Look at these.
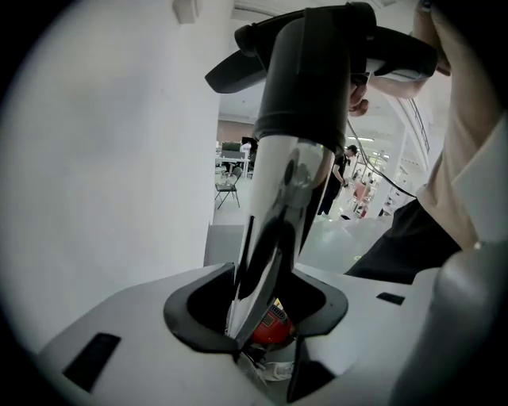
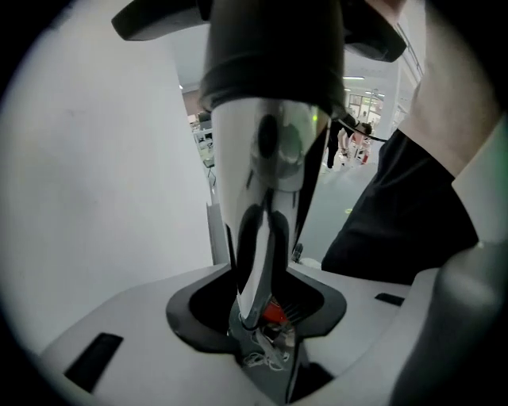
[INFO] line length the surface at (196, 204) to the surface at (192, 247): 46.0 centimeters
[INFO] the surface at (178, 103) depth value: 94.6 centimeters
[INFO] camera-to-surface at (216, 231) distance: 112.6 centimeters
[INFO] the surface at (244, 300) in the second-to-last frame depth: 8.7 centimeters
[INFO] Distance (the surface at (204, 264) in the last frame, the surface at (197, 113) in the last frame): 534.4 centimeters
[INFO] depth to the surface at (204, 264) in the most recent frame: 66.5 centimeters
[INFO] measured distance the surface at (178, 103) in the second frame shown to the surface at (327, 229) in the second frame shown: 207.8 centimeters
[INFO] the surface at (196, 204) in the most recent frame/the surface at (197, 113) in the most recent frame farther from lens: the surface at (197, 113) in the most recent frame
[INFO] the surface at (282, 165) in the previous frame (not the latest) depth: 6.1 centimeters
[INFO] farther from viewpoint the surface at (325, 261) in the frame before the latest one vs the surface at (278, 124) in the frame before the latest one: the surface at (325, 261) in the frame before the latest one
